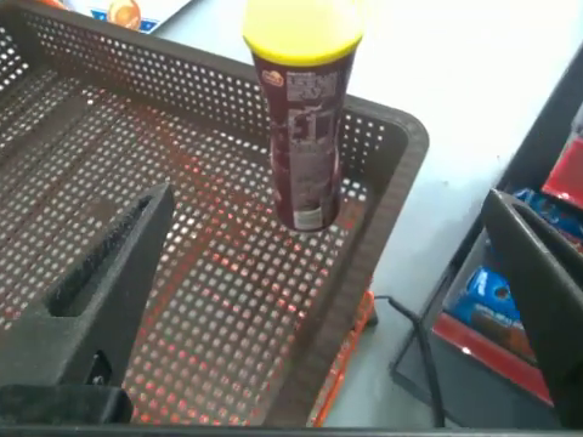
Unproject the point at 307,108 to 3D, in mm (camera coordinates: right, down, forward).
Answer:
(10, -67, 243)

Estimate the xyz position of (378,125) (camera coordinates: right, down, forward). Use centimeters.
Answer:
(7.7, -8.2, 35.1)

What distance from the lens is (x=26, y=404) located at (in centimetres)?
6.4

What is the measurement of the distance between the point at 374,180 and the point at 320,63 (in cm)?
19.4

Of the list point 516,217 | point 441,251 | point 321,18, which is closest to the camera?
point 516,217

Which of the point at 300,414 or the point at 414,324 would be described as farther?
the point at 414,324

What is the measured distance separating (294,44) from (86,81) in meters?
0.39

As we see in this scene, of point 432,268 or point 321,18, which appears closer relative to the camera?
point 321,18

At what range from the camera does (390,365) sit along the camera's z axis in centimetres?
92.0

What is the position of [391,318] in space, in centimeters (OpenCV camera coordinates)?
(25.2, 25.0, 99.6)

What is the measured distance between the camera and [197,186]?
0.42 m

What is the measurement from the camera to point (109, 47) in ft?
1.47

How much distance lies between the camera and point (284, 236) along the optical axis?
0.39 m

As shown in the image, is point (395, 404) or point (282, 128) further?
point (395, 404)

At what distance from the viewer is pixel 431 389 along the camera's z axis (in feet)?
2.79

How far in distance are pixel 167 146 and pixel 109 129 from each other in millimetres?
78

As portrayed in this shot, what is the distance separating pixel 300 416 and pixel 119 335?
0.631ft

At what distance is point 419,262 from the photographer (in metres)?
1.08

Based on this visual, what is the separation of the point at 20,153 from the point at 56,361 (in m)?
0.48

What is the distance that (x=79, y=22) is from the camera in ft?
1.47

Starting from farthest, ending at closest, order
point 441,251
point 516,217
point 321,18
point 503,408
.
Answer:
point 441,251
point 503,408
point 321,18
point 516,217

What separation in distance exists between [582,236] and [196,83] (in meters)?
0.50

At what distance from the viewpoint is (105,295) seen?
0.280 feet
